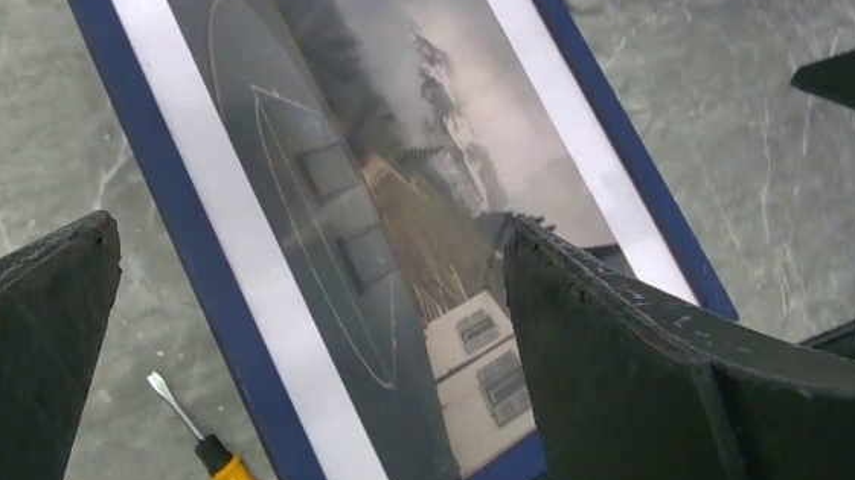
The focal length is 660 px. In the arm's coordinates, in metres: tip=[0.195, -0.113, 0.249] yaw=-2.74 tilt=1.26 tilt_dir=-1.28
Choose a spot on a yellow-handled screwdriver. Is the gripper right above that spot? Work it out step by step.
Yellow-handled screwdriver: pixel (212, 451)
Spot straight below the gripper: (178, 324)
Error right in the picture ≈ 0.022 m
Error up in the picture ≈ -0.064 m
Picture right, in the arm's axes = (cos(yaw), sin(yaw)) = (cos(-2.74), sin(-2.74)) = (-0.920, -0.391)
Picture up, in the arm's axes = (-sin(yaw), cos(yaw)) = (0.391, -0.920)
Move = error right × picture right + error up × picture up = 0.022 × (-0.920, -0.391) + (-0.064) × (0.391, -0.920) = (-0.045, 0.050) m
Target = tip + move = (0.195, -0.113) + (-0.045, 0.050) = (0.150, -0.063) m
Length of the move = √((-0.045)² + 0.050²) = 0.067 m
Lined up (within 0.02 m)? 0.067 ≥ 0.02, so no
